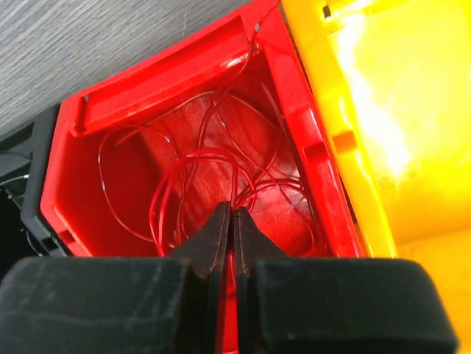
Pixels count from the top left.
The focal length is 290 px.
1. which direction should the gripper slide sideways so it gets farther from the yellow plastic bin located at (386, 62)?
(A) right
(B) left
B
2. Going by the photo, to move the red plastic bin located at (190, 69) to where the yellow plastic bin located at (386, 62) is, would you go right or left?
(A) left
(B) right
B
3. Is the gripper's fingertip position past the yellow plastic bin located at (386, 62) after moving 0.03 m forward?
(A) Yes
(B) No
B
